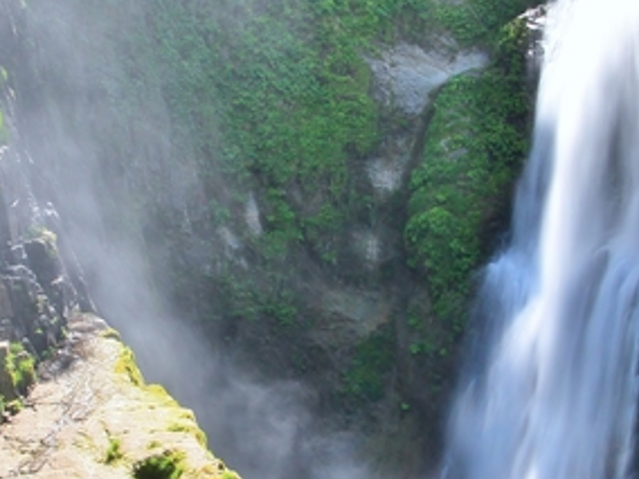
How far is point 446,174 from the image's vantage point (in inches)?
1419

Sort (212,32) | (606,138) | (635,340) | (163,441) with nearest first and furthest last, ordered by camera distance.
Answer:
(163,441) → (635,340) → (606,138) → (212,32)

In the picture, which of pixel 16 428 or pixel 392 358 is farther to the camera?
pixel 392 358

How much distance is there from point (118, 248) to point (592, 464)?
514 inches

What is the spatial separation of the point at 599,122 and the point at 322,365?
938 centimetres

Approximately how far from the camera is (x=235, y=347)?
34176 millimetres

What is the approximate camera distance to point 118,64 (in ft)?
120

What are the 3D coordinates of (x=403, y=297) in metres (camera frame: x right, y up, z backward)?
(2.24, -1.57, -35.30)

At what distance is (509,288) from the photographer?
32.5 meters

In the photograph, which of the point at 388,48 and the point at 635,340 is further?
the point at 388,48

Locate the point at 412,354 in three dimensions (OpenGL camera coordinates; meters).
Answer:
(2.42, -2.99, -34.38)

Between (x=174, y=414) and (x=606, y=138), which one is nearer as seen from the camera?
(x=174, y=414)

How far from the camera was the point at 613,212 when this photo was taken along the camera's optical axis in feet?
104

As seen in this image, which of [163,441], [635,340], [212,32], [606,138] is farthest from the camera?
[212,32]

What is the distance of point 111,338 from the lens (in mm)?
27208

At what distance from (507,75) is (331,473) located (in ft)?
41.9

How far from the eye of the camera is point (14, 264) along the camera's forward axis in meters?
26.7

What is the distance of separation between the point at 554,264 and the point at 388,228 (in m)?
6.11

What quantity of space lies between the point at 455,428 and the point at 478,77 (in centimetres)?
1140

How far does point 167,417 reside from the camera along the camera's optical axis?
23725 mm

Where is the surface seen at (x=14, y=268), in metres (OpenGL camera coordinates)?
(-6.23, -0.60, -26.48)

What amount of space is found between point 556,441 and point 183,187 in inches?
500

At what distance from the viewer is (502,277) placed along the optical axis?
33043mm
